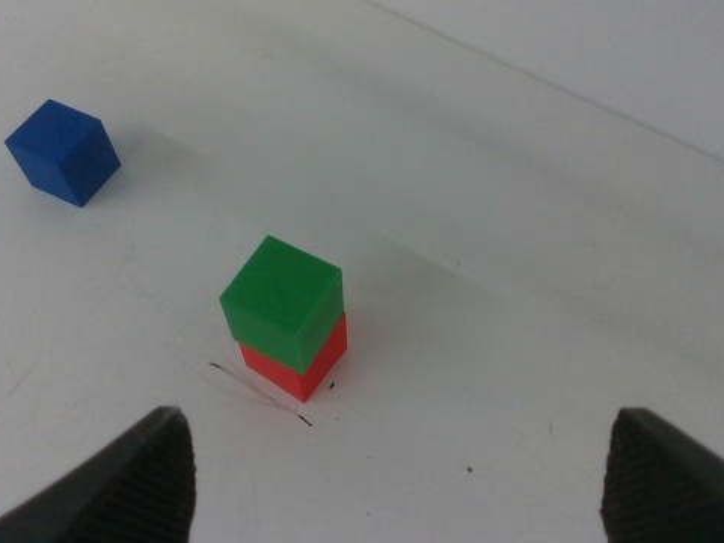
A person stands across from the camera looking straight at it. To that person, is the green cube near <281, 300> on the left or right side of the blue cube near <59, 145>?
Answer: left
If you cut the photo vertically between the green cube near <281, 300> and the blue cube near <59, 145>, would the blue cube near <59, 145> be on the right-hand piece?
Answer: no
